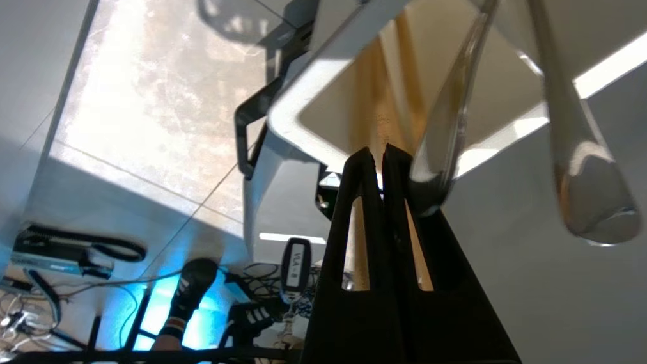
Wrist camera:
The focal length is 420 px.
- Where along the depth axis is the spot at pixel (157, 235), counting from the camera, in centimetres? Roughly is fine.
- Approximately 133 centimetres.
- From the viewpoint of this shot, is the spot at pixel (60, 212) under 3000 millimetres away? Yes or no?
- Yes.
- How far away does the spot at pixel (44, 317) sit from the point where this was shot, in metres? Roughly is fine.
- Estimated at 1.81 metres.
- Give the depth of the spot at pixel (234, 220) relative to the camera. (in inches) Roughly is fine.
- Its depth is about 49 inches.
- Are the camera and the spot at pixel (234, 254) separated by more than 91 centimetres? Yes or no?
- Yes.
